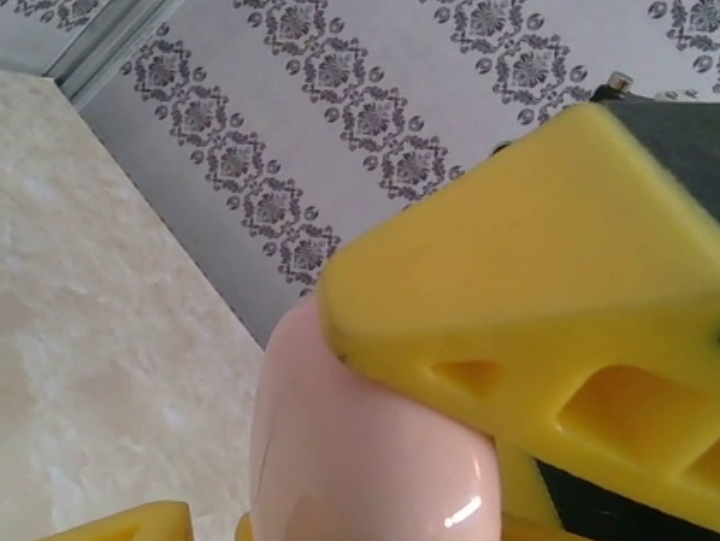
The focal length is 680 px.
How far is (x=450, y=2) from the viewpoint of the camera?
0.622 meters

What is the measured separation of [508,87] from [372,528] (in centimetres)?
60.2

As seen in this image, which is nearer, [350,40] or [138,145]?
[350,40]

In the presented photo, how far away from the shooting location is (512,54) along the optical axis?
0.617 m

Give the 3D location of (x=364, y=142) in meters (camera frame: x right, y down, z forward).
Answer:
(0.003, -0.122, 0.652)

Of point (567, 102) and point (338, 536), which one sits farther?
point (567, 102)

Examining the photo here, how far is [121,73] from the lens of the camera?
68.9cm

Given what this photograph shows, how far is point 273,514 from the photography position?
0.255 ft

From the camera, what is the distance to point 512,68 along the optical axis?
0.619 meters

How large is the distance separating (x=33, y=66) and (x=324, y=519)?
695mm

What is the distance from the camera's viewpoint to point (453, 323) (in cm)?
6.1

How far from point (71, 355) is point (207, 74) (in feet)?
1.219

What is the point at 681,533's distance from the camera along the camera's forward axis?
0.123 metres

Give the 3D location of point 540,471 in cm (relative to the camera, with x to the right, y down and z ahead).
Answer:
(3.6, 4.1, 13.8)

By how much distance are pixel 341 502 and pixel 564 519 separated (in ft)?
0.259

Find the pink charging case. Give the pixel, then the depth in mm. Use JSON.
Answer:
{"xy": [371, 534], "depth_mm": 65}

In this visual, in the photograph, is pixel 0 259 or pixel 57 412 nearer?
pixel 57 412

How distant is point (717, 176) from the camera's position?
2.71 inches
